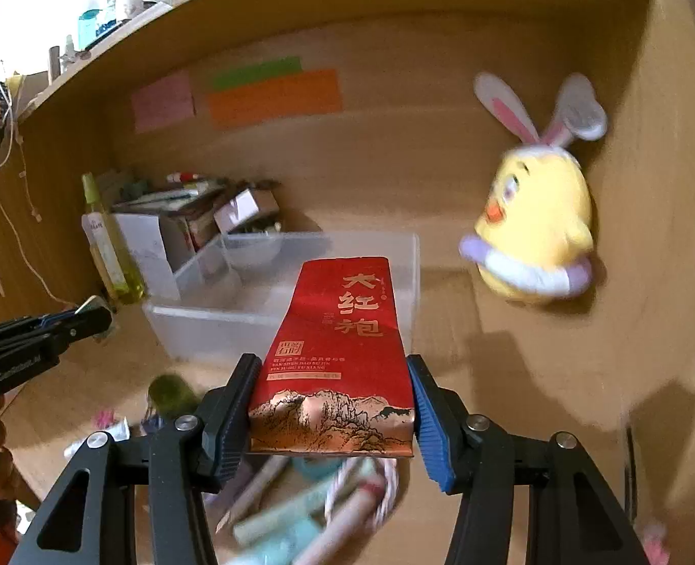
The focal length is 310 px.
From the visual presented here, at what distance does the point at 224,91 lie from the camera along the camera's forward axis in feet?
1.268

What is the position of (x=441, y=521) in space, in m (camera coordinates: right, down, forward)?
(0.065, 0.157, 0.157)

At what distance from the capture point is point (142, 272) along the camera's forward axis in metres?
0.418

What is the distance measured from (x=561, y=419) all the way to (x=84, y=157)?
78.4cm

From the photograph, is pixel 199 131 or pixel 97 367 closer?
pixel 97 367

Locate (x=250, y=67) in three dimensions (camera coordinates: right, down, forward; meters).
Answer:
(-0.134, -0.312, 0.362)

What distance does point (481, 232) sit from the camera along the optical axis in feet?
1.111

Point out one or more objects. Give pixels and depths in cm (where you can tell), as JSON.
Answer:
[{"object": "clear plastic bin", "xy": [191, 323]}, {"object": "red tea packet", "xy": [335, 353], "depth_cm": 10.7}]

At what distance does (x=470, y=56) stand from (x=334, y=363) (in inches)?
16.02

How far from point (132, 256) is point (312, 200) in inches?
11.69

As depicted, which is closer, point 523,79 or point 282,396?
point 282,396

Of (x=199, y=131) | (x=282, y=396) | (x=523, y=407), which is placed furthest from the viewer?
(x=199, y=131)

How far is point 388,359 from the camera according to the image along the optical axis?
0.105 metres

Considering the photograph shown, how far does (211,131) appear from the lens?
0.425 meters

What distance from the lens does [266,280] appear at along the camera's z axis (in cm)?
41.7

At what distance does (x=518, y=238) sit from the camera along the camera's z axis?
277mm

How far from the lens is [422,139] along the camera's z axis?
0.382 m

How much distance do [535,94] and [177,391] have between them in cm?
52.2
